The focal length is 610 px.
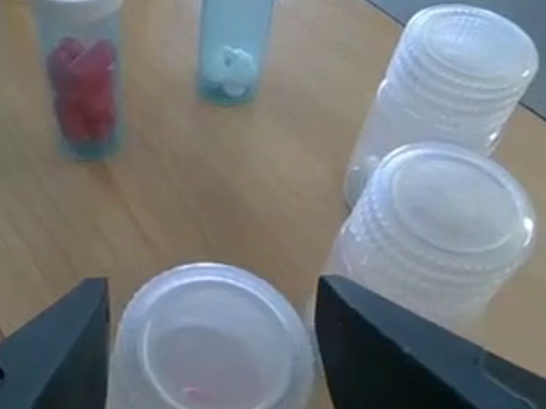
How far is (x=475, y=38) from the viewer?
0.159 m

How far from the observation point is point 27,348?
7.2 centimetres

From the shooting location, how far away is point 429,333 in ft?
0.283

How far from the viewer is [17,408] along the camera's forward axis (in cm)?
5.8

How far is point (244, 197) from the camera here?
19.0cm

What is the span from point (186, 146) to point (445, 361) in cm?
13.6

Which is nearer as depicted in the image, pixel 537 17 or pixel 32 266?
pixel 32 266

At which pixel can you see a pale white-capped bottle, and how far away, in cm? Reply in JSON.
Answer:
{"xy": [208, 374], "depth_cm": 9.9}

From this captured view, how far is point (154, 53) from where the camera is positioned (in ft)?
0.741

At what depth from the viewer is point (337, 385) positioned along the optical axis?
0.100m

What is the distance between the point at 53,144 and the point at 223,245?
6.7cm

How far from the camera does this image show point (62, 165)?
186 mm

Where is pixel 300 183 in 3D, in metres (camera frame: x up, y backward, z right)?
(0.006, -0.197, 0.008)

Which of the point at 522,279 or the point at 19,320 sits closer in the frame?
the point at 19,320

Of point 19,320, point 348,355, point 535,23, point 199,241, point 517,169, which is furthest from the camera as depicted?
point 535,23

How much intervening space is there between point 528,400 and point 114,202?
0.135 metres

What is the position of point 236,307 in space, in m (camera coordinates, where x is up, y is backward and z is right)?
(-0.018, -0.104, -0.007)
